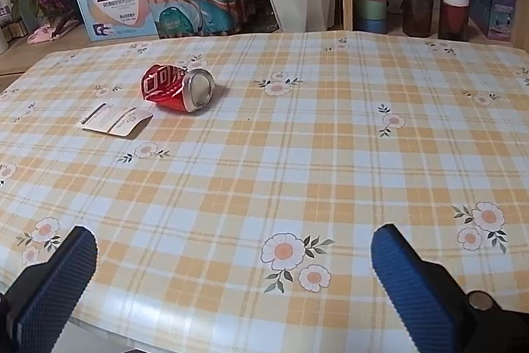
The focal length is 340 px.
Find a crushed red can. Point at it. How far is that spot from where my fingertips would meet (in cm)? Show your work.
Where the fingertips would meet: at (238, 229), depth ≈ 12.9 cm
Crushed red can: at (174, 87), depth ≈ 49.9 cm
Forward = object depth - fingertip depth = 49.9 - 12.9 = 37.0 cm
Right of the fingertips ≈ -9.2 cm
Down from the fingertips ≈ -10.5 cm
Straight-line distance = √(forward² + right² + down²) = √(37.0² + (-9.2)² + (-10.5)²) = 39.5 cm
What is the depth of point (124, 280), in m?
0.291
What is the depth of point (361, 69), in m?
0.524
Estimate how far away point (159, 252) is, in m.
0.313
